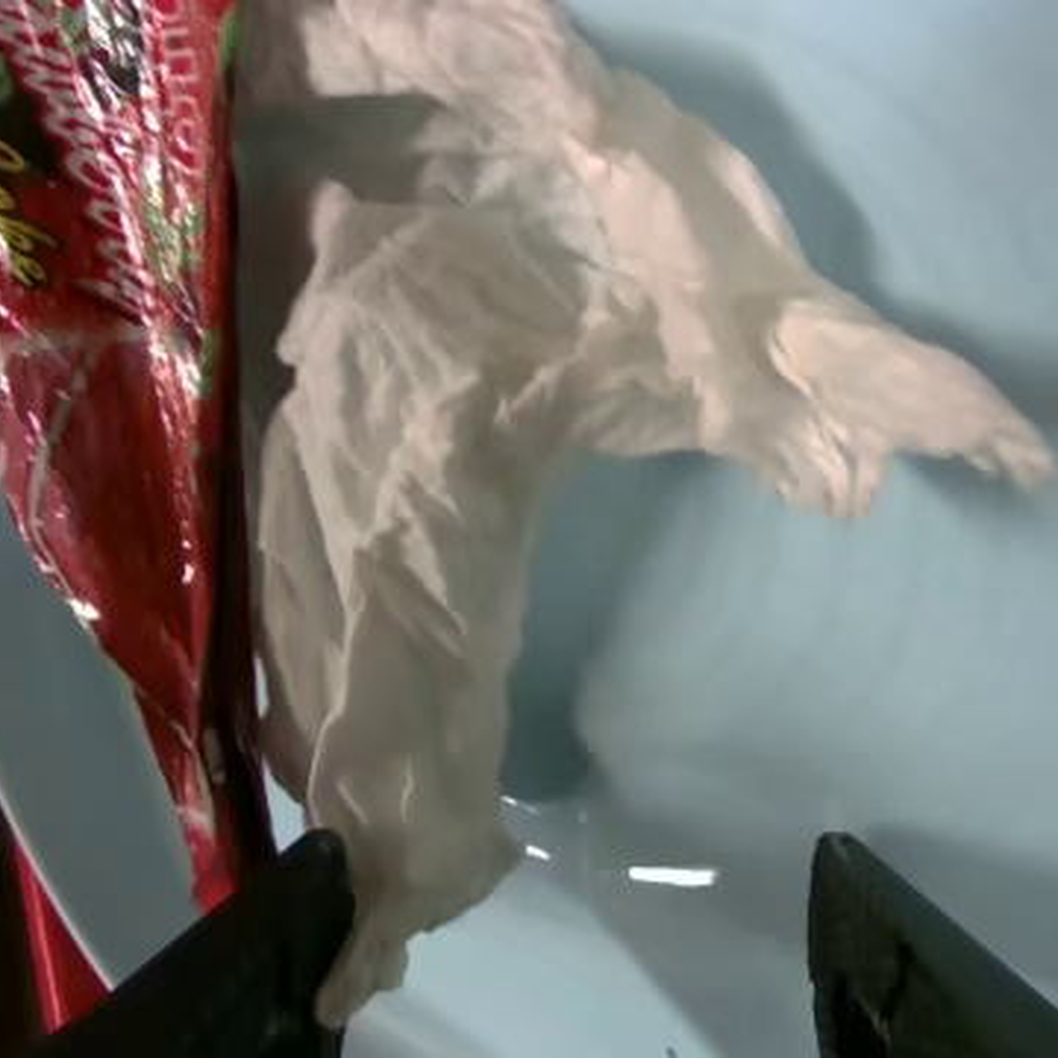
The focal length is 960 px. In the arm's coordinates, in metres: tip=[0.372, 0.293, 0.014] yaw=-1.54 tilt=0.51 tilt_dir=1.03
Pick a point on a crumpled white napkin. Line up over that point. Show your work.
Crumpled white napkin: pixel (445, 442)
Going straight down, the gripper lands at: (650, 797)
Offset right in the image ≈ -0.013 m
Offset up in the image ≈ 0.042 m
Image right, in the arm's axes = (cos(yaw), sin(yaw)) = (cos(-1.54), sin(-1.54)) = (0.031, -1.000)
Image up, in the arm's axes = (-sin(yaw), cos(yaw)) = (1.000, 0.031)
Move = offset right × image right + offset up × image up = -0.013 × (0.031, -1.000) + 0.042 × (1.000, 0.031) = (0.042, 0.014) m
New position = tip + move = (0.372, 0.293) + (0.042, 0.014) = (0.414, 0.307) m
Distance to move = √(0.042² + 0.014²) = 0.044 m
Lined up already (within 0.02 m)? 0.044 ≥ 0.02, so no
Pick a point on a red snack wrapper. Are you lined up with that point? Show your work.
Red snack wrapper: pixel (92, 327)
Going straight down, the gripper lands at: (650, 797)
Offset right in the image ≈ -0.054 m
Offset up in the image ≈ 0.054 m
Image right, in the arm's axes = (cos(yaw), sin(yaw)) = (cos(-1.54), sin(-1.54)) = (0.031, -1.000)
Image up, in the arm's axes = (-sin(yaw), cos(yaw)) = (1.000, 0.031)
Move = offset right × image right + offset up × image up = -0.054 × (0.031, -1.000) + 0.054 × (1.000, 0.031) = (0.052, 0.056) m
New position = tip + move = (0.372, 0.293) + (0.052, 0.056) = (0.424, 0.349) m
Distance to move = √(0.052² + 0.056²) = 0.076 m
Lined up (within 0.02 m)? 0.076 ≥ 0.02, so no
